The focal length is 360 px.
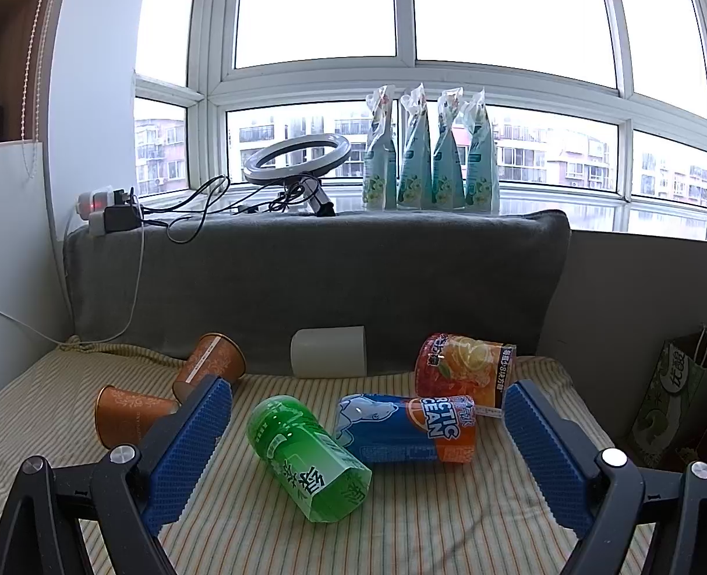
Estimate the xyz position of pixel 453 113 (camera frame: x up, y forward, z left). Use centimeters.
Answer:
(31.3, 57.4, -17.9)

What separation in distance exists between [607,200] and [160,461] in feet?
4.982

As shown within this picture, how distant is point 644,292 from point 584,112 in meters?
0.966

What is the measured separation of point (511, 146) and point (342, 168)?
0.624 meters

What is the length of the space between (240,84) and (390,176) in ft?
2.813

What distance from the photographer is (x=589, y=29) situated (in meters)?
0.929

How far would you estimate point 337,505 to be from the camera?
245 mm

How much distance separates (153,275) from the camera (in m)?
0.502

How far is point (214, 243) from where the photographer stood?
0.483m

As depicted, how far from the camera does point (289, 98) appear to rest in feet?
3.678

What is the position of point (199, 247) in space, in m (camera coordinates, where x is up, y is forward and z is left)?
(0.058, 0.485, 0.223)

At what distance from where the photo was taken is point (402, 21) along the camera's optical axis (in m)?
1.003

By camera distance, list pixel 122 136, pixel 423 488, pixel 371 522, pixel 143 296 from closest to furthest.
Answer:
pixel 371 522 → pixel 423 488 → pixel 143 296 → pixel 122 136

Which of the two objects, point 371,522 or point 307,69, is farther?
point 307,69

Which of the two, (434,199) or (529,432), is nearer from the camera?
(529,432)

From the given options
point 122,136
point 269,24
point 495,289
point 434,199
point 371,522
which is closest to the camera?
point 371,522

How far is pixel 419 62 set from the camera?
1069mm

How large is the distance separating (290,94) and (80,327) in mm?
985

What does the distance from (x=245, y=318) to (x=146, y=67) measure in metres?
0.914

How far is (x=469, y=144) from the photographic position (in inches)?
23.52

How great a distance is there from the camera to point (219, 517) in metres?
0.249

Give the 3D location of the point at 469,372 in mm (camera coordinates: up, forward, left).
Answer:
(-84, 335, -114)

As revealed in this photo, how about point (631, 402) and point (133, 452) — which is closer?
point (133, 452)
